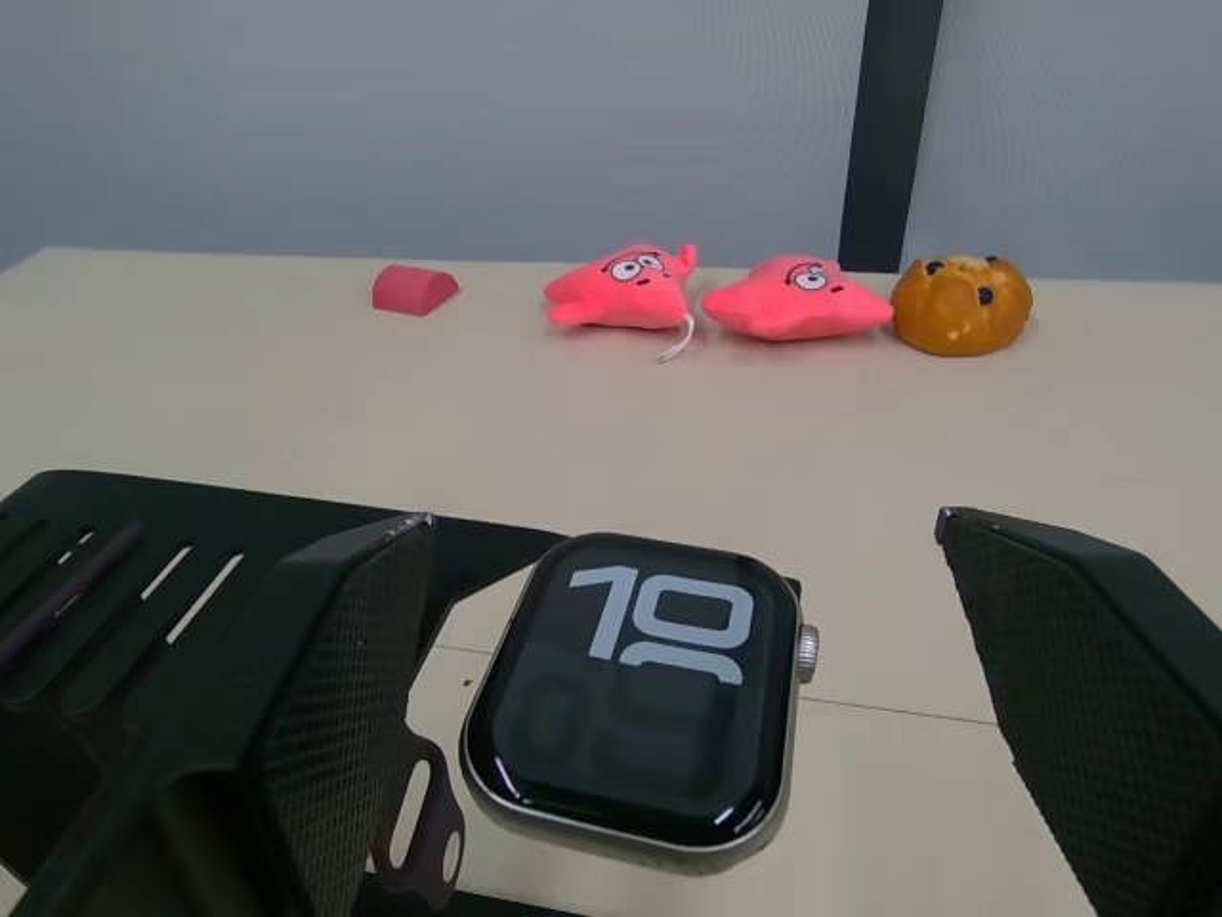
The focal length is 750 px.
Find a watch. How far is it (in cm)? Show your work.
Position in the image: (631, 725)
Edge pixels: (492, 666), (791, 729)
Size in the image = √((791 − 492)² + (729 − 666)²) = 306 px
Actual size ≈ 3.9 cm
Distance = focal length × actual size ÷ size in the image = 750 × 3.9 ÷ 306 = 9.6 cm
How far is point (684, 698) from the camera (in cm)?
9.6
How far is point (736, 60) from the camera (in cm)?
63.7
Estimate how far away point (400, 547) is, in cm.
9.1
